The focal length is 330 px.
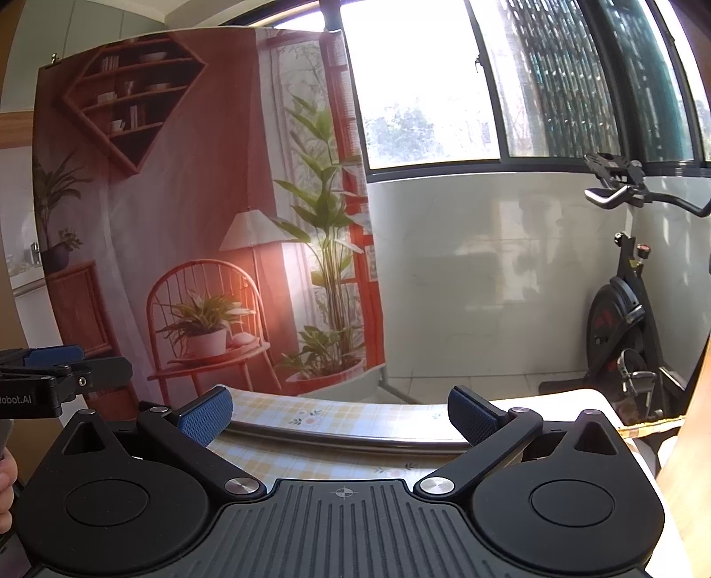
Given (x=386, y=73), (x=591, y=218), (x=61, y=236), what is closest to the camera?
(x=61, y=236)

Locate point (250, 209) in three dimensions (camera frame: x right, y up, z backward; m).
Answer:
(-0.304, 0.343, -1.068)

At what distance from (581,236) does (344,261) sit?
1.098m

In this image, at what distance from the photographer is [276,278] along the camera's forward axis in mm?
1164

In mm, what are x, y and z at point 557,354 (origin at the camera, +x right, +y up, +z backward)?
(1082, -218, -1395)

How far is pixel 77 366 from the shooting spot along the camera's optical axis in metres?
0.145

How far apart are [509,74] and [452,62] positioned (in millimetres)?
299

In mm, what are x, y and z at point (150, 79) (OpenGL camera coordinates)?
(-644, 786, -785)

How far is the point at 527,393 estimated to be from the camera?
1355 millimetres

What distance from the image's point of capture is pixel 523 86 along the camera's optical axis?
119.2 centimetres

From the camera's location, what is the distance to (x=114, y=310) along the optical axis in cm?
90.9

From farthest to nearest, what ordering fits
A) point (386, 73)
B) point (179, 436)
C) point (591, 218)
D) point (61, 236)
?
point (386, 73) → point (591, 218) → point (61, 236) → point (179, 436)

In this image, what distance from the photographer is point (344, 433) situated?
0.589m

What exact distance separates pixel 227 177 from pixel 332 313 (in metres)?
0.644

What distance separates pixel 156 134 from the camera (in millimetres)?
854

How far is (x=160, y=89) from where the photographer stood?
81.4 centimetres

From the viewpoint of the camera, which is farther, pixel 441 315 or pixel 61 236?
pixel 441 315

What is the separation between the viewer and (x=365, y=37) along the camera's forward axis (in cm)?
128.8

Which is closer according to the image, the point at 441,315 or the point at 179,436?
the point at 179,436

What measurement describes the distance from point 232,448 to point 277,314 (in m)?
0.670

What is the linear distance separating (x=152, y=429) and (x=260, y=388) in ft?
3.906

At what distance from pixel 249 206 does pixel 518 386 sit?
1423 millimetres
